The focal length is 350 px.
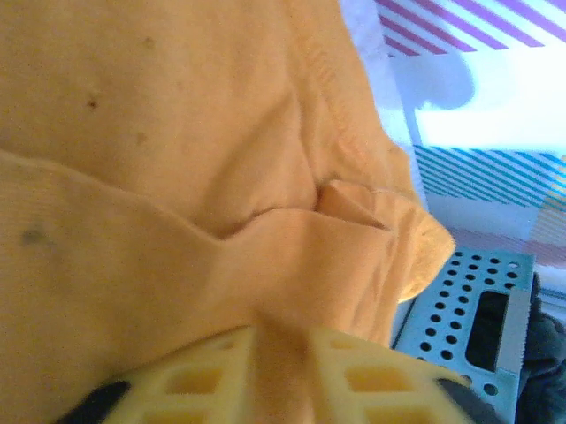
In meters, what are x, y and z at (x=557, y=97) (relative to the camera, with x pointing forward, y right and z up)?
(0.162, 0.132, 0.055)

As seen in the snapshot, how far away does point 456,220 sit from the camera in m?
0.335

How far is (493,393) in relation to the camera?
0.761 ft

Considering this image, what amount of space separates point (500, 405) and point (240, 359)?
0.777ft

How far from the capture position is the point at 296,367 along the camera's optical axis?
0.091 meters

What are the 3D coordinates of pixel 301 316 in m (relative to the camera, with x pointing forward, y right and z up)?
(0.097, 0.006, -0.029)

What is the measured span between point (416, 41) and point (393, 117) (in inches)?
1.50

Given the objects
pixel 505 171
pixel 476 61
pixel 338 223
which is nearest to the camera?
pixel 338 223

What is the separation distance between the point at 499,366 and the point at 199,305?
0.843 ft

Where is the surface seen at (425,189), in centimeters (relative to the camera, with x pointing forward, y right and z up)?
(30.0, 12.8, 2.1)

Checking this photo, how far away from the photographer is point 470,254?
34.1cm

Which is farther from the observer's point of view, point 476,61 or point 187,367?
point 476,61

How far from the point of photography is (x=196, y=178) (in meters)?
0.078

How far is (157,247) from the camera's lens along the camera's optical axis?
0.223 feet

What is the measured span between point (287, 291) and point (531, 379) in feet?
0.890

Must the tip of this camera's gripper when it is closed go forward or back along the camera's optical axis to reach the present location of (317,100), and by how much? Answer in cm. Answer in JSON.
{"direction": "forward", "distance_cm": 2.0}

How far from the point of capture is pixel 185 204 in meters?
0.076

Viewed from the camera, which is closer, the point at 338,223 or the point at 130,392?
the point at 130,392

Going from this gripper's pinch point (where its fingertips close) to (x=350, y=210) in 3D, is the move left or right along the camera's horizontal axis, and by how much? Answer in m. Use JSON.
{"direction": "right", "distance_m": 0.025}

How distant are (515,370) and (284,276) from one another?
0.763 ft

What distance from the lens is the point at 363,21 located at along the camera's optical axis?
0.444 ft

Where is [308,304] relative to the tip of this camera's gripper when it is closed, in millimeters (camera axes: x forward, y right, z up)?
(8, 8, 9)

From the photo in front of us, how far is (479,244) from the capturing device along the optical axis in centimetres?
36.8

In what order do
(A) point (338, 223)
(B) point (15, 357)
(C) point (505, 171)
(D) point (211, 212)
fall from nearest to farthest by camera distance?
(B) point (15, 357) < (D) point (211, 212) < (A) point (338, 223) < (C) point (505, 171)

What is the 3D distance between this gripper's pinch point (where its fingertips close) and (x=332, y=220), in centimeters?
4.1
